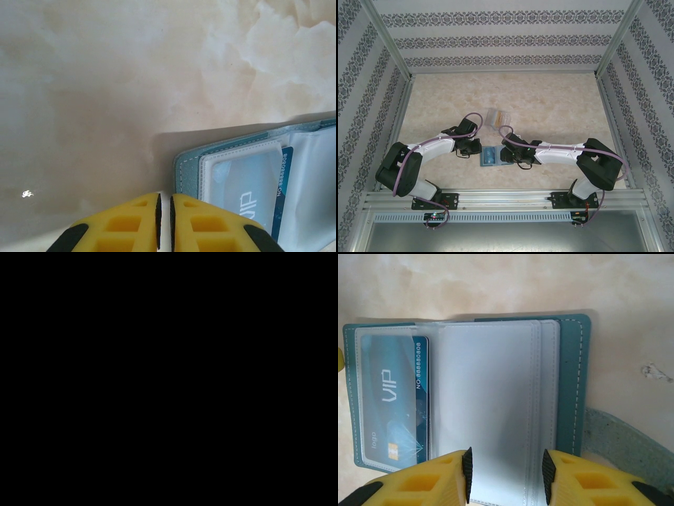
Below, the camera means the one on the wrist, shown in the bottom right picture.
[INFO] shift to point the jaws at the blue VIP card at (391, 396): left: 7.2 centimeters, up: 0.9 centimeters
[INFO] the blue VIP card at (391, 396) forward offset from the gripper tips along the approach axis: 4.3 centimeters
